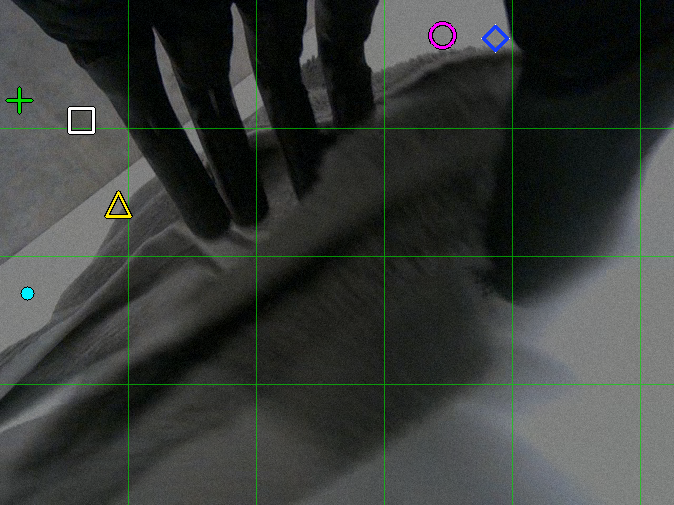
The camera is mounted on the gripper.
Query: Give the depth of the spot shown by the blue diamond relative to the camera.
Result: 509 millimetres
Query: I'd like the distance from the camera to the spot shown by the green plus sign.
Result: 609 millimetres
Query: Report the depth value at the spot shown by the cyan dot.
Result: 537 millimetres
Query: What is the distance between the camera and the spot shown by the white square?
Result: 665 millimetres
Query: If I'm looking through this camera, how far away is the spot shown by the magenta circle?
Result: 580 millimetres
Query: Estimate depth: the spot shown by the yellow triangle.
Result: 624 millimetres
